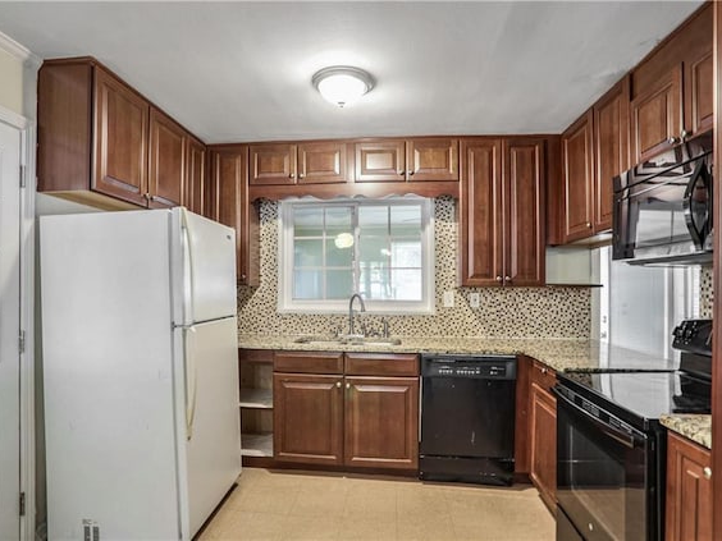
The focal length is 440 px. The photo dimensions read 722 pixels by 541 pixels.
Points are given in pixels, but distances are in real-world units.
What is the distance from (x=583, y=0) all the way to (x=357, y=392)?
7.66 feet

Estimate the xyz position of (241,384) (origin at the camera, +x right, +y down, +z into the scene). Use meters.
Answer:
(-0.97, 0.92, 3.48)

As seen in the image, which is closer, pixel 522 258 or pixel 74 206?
pixel 74 206

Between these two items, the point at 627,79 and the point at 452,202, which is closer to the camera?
the point at 627,79

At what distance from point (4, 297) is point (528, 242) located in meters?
3.07

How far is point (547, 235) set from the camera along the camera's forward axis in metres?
3.14

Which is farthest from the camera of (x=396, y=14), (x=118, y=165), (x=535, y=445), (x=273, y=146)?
(x=273, y=146)

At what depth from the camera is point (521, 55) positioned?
2047 mm

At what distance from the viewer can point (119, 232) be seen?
2003 mm

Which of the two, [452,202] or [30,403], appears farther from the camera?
[452,202]

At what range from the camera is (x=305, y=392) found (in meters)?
2.90

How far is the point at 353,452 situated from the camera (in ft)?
9.41

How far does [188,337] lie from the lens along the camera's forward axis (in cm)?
203

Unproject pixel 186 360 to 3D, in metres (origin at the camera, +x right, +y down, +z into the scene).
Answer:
(-0.82, 0.42, 2.01)

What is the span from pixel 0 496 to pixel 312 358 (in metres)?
1.70

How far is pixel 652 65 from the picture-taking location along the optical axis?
2027 mm

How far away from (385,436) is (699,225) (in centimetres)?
207

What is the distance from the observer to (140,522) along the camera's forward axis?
2.00 meters

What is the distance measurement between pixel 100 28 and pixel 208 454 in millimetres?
2050

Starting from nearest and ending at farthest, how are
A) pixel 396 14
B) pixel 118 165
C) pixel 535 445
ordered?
pixel 396 14, pixel 118 165, pixel 535 445

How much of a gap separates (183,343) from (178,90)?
1383 mm

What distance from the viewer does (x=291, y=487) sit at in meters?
2.74

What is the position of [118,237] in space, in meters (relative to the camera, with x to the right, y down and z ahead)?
(-1.14, -0.16, 2.00)
